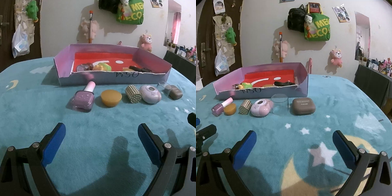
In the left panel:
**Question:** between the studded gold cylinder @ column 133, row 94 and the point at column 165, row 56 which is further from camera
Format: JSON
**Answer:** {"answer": "point at column 165, row 56"}

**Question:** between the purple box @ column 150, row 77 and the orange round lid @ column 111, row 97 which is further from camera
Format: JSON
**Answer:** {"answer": "purple box"}

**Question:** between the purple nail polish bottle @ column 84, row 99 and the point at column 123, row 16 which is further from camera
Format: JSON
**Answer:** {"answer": "point at column 123, row 16"}

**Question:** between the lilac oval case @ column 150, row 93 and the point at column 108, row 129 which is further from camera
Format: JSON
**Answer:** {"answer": "lilac oval case @ column 150, row 93"}

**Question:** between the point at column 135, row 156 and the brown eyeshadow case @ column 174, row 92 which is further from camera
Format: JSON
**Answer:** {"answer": "brown eyeshadow case @ column 174, row 92"}

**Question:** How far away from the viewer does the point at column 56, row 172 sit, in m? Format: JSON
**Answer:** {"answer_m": 0.085}

